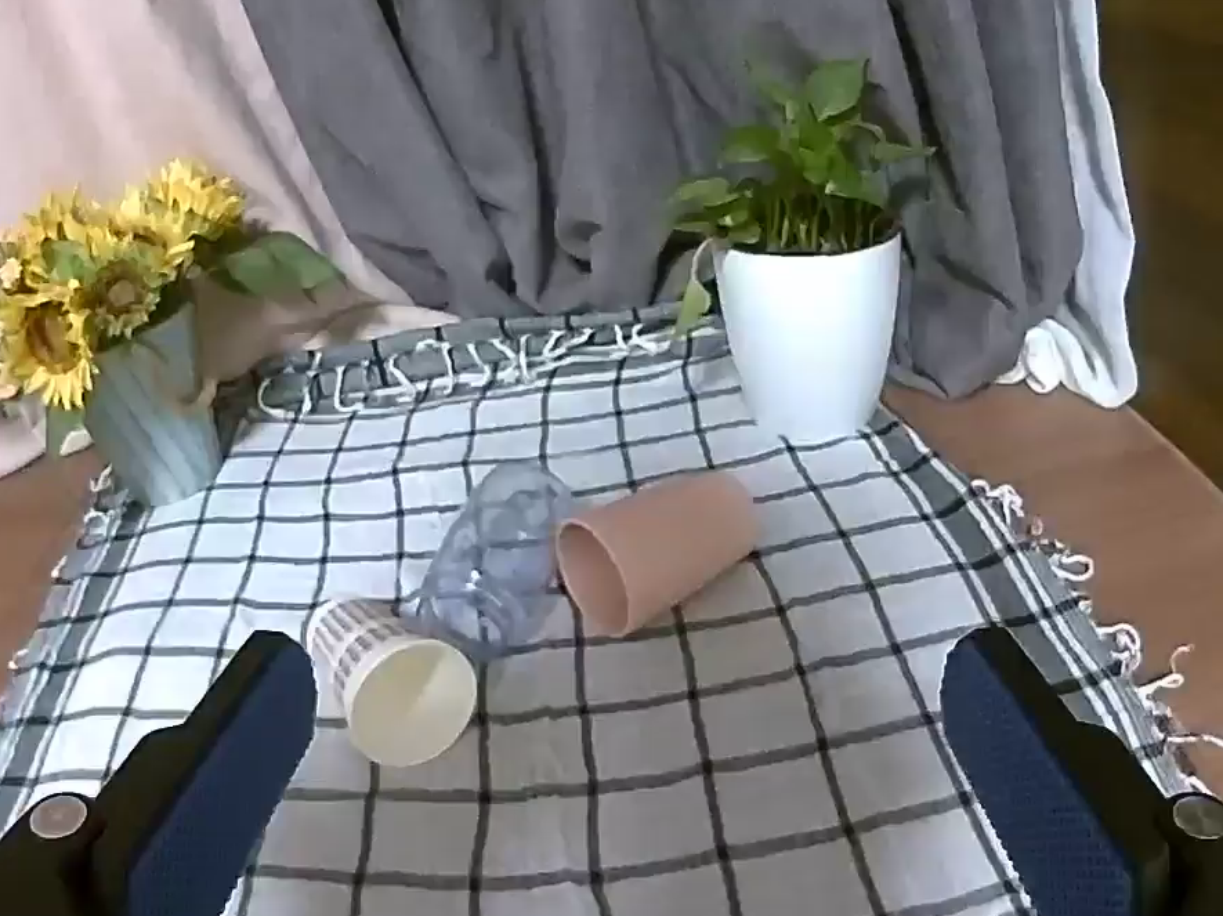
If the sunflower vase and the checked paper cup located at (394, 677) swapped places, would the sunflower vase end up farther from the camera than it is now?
No.
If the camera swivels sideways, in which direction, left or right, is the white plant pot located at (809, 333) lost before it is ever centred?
Left.
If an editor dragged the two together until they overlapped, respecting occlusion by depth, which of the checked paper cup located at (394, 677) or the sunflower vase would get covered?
The sunflower vase.
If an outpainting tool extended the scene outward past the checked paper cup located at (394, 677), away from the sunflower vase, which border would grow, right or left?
Right.
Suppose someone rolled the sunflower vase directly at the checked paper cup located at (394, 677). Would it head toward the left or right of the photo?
Right.
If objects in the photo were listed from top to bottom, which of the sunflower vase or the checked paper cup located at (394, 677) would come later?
The checked paper cup.
